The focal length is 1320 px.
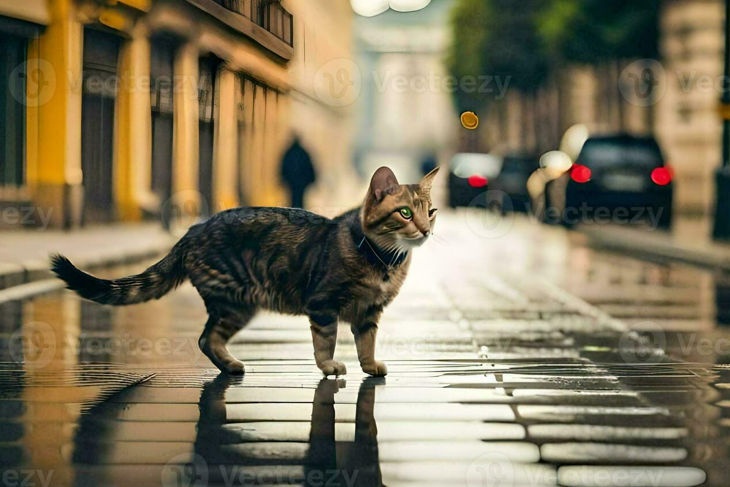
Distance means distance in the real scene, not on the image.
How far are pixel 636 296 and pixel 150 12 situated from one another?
6.00 m

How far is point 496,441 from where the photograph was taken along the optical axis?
5526mm

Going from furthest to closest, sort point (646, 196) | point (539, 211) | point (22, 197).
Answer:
point (539, 211) > point (646, 196) > point (22, 197)

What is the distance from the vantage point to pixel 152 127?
78.2 feet

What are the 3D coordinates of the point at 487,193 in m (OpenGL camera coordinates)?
(3.21, 1.32, -34.65)

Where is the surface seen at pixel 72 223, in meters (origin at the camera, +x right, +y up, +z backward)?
(-4.62, 0.32, -20.95)

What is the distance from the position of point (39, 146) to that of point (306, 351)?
13482 millimetres

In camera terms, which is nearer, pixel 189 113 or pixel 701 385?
pixel 701 385

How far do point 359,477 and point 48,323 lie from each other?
234 inches

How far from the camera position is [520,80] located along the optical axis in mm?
47059

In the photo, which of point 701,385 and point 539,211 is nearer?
point 701,385

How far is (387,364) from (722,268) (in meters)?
9.65

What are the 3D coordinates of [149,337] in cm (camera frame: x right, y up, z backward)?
(-153, -67, -940)

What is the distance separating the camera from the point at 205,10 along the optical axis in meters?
8.27

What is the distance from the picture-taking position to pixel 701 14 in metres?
31.1

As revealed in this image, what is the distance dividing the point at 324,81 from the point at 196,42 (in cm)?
141

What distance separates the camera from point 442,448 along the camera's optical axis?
5.38 metres

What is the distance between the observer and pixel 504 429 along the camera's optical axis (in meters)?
5.78

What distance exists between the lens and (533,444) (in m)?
5.47

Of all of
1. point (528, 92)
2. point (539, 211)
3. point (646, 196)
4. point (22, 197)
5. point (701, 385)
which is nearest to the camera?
point (701, 385)

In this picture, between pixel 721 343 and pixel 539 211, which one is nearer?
pixel 721 343

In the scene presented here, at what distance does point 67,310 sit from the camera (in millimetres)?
11334

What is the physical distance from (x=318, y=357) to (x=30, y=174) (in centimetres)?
1327
